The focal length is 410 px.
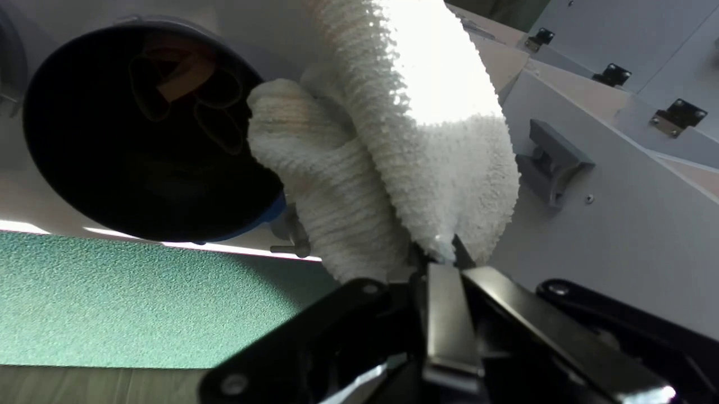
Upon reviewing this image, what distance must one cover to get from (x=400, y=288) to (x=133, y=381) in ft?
2.257

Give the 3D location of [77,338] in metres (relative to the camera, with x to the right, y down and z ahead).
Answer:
(-0.416, 0.196, 0.604)

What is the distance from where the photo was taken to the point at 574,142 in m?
0.335

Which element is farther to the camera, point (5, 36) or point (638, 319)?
point (5, 36)

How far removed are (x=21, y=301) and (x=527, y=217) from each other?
2.090 ft

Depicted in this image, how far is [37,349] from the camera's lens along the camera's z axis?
59.8cm

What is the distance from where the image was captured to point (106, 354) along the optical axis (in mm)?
633

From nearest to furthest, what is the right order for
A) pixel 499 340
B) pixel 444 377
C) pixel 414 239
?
pixel 444 377
pixel 499 340
pixel 414 239

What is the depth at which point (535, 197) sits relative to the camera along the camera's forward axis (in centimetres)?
36.4

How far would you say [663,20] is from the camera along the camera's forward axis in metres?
0.570

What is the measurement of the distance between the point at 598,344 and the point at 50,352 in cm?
74.7

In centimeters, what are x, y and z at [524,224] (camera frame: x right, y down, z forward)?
(14.7, 1.9, 37.2)

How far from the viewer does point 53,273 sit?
0.541 meters

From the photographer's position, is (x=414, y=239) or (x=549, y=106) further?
(x=549, y=106)

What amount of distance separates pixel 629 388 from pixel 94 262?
62.4 centimetres

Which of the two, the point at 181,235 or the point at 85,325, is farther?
the point at 85,325

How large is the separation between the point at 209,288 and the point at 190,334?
0.088 meters

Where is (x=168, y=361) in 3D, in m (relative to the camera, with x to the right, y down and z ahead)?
(-0.313, 0.256, 0.668)

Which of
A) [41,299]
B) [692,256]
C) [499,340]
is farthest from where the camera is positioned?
[41,299]

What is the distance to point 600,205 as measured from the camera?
307 mm

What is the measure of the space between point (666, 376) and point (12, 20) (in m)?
0.402

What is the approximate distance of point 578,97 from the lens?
51.6cm

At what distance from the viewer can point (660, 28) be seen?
1.868 feet
